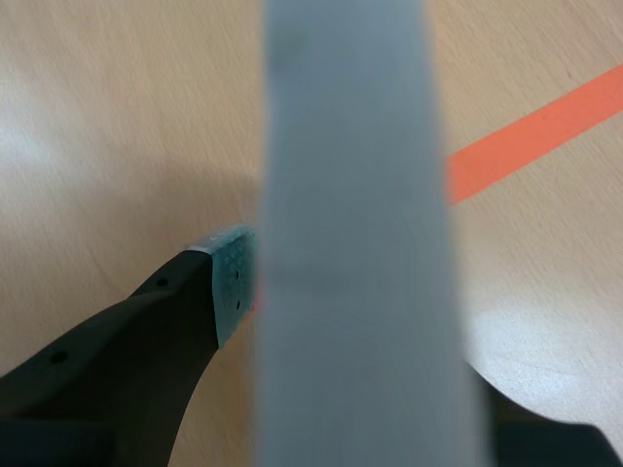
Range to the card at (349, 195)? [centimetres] 13.5 cm
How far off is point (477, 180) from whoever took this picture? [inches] 6.5 in
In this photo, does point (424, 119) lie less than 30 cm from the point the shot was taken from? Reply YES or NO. YES
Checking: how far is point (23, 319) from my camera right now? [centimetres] 14.7 cm
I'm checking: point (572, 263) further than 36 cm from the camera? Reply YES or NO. NO
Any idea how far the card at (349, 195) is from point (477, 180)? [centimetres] 6.6 cm
